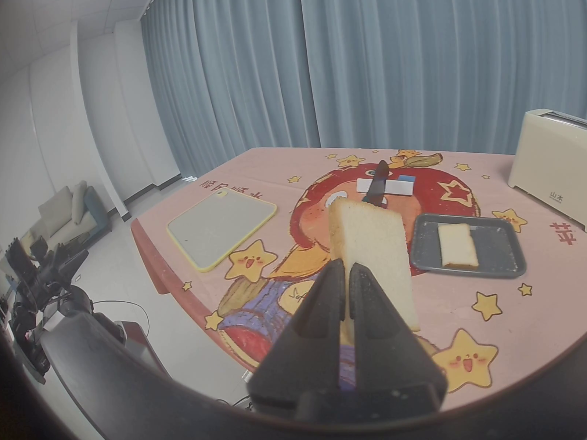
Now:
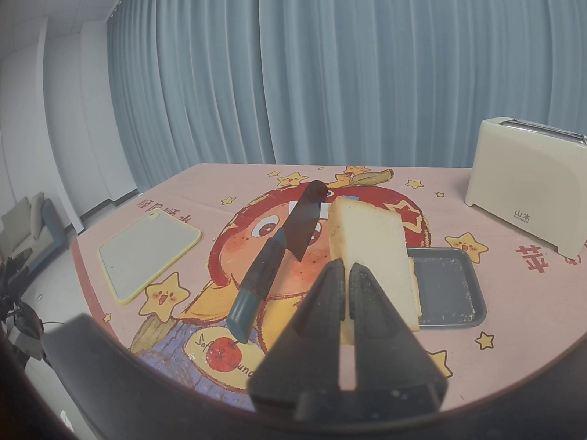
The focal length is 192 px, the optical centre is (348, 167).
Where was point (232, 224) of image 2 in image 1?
[305, 199]
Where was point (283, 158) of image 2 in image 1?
[328, 143]
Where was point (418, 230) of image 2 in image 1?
[469, 204]
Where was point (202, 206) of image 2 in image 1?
[270, 184]
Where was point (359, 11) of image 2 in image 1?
[400, 0]
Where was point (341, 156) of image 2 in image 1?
[385, 142]
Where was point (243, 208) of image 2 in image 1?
[311, 185]
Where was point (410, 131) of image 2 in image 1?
[452, 118]
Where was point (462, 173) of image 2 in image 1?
[505, 159]
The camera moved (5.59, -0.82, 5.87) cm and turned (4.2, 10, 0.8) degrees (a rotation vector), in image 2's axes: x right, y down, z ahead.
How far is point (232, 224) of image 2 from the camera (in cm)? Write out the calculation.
Match in image 1: (305, 199)
Lens distortion: too large to triangulate
Depth ≈ 31.7 cm
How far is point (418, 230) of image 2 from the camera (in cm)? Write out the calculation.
Match in image 1: (469, 204)
Lens distortion: too large to triangulate
Depth ≈ 28.1 cm
